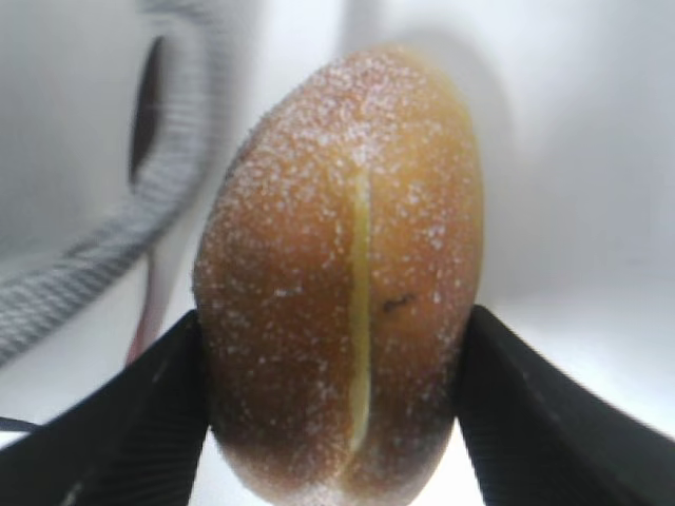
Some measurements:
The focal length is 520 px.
| the bread @ (338, 286) depth (from camera) | 3.9 inches |
| camera range to the spot at (218, 297) | 4.2 inches |
| distance camera to the spot at (1, 157) | 6.7 inches |
| sensor-to-spot at (161, 388) distance | 3.4 inches |
| the spot at (452, 43) distance to camera | 5.2 inches |
| distance camera to the spot at (197, 38) | 6.7 inches |
